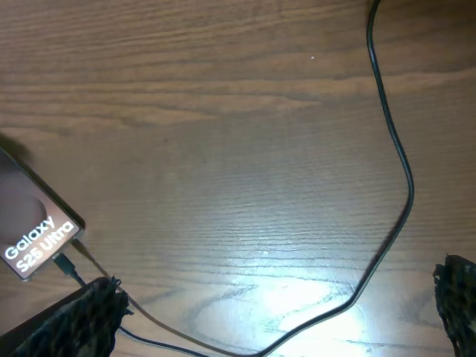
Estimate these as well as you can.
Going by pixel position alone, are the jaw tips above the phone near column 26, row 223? No.
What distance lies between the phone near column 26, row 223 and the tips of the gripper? 38.4 cm.
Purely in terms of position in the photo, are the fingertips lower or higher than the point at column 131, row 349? Higher.
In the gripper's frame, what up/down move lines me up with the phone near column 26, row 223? Down: 12.8 cm.
